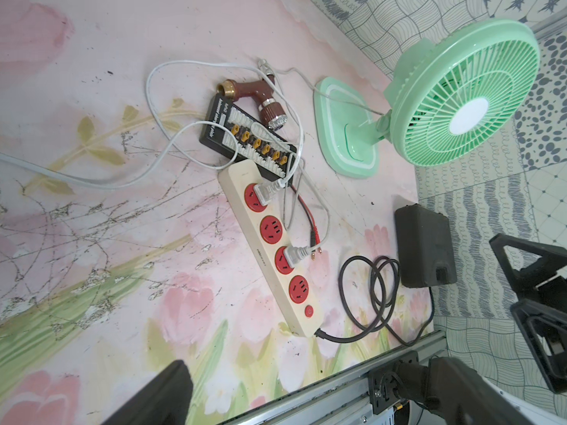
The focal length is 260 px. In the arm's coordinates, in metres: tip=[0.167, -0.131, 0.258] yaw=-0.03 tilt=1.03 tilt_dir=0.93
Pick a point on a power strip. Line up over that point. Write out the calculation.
Power strip: at (259, 221)
Spot straight below the gripper: (145, 336)
Gap right in the image ≈ 0.103 m
Gap up in the image ≈ 0.131 m
Image right, in the arm's axes = (cos(yaw), sin(yaw)) = (cos(-0.03), sin(-0.03)) = (1.000, -0.030)
Image up, in the arm's axes = (-sin(yaw), cos(yaw)) = (0.030, 1.000)
Move = gap right × image right + gap up × image up = 0.103 × (1.000, -0.030) + 0.131 × (0.030, 1.000) = (0.107, 0.128) m
Target = tip + move = (0.167, -0.131) + (0.107, 0.128) = (0.274, -0.003) m
Length of the move = √(0.107² + 0.128²) = 0.167 m
Already lined up (within 0.02 m)? 0.167 ≥ 0.02, so no
